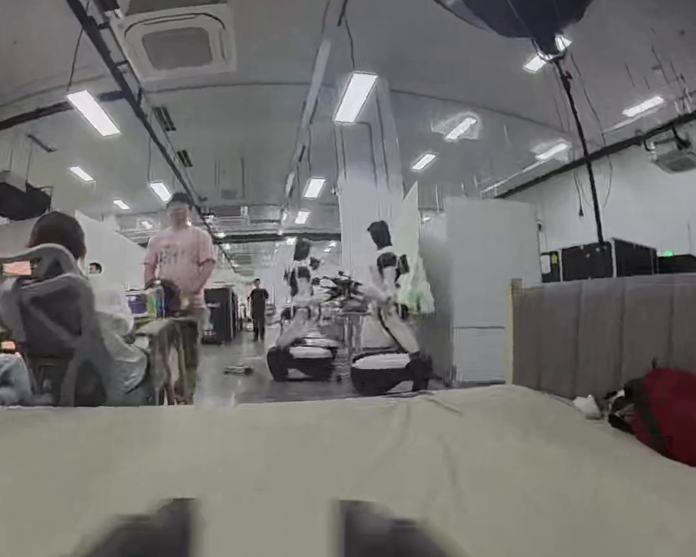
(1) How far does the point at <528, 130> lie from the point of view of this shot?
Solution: 734.2 centimeters
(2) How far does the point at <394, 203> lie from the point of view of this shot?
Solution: 634.6 centimeters
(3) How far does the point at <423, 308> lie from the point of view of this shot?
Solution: 383.7 centimeters
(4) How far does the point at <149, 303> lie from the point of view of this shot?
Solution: 189.1 centimeters
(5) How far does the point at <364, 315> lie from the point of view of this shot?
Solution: 390.3 centimeters
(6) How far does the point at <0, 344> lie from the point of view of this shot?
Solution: 134.9 centimeters
